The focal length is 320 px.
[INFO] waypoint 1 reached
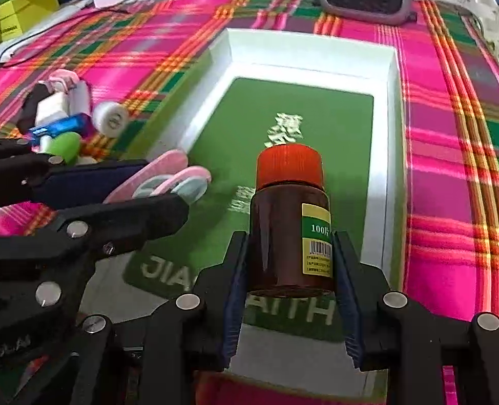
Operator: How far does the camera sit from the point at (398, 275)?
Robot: About 4.7 in.
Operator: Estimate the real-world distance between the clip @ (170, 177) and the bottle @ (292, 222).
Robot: About 2.4 in.
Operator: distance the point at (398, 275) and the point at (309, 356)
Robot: Somewhere around 2.1 in.
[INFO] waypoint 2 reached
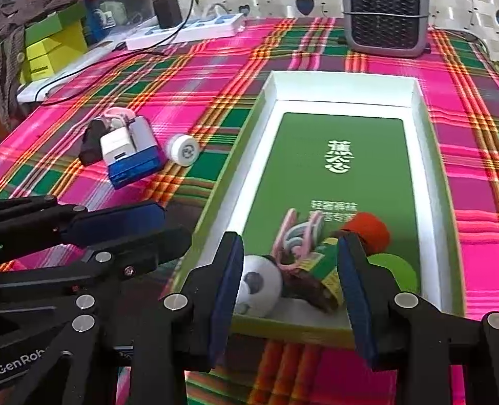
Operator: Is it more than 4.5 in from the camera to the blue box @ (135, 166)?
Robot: yes
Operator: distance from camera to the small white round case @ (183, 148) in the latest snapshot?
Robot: About 10.5 in from the camera.
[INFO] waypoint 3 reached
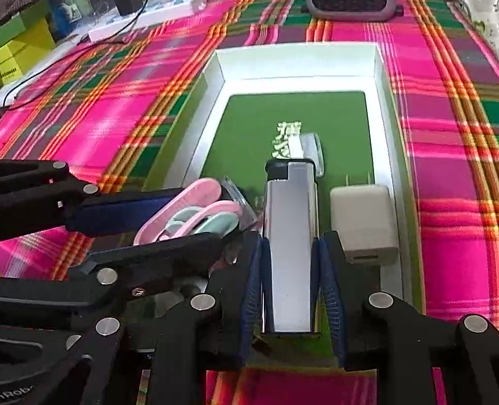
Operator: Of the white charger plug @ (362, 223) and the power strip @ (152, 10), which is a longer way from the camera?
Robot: The power strip.
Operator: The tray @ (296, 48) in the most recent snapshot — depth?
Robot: Its depth is about 9.6 in.
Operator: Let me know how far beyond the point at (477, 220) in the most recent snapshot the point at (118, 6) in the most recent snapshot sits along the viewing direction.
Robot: About 13.5 in.
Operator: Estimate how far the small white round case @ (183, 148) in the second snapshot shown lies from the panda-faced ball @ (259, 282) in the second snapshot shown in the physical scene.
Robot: That's roughly 5.8 in.
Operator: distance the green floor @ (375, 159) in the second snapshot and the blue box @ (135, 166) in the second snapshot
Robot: 8.2 in
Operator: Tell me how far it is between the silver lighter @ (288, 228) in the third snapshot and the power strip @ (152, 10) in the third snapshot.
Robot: Just about 21.2 in.
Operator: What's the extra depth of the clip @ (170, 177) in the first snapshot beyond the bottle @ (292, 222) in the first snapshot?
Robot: 1.2 in, approximately.
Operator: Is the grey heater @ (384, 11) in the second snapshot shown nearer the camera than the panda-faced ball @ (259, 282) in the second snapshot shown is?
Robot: no
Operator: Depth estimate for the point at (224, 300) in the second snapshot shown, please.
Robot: Estimated at 3.6 in.
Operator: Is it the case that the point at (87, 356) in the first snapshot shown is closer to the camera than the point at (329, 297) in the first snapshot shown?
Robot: yes
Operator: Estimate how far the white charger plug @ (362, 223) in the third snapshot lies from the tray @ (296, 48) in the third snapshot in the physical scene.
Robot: I get 6.8 in.
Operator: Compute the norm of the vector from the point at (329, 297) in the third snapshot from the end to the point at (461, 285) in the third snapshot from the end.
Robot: It comes to 2.8 in.
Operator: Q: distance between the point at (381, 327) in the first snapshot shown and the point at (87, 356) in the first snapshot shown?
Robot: Close to 2.9 in.
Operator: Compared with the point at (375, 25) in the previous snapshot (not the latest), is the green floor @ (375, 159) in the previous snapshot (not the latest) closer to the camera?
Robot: yes
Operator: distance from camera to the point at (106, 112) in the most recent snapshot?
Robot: Roughly 12.6 in.
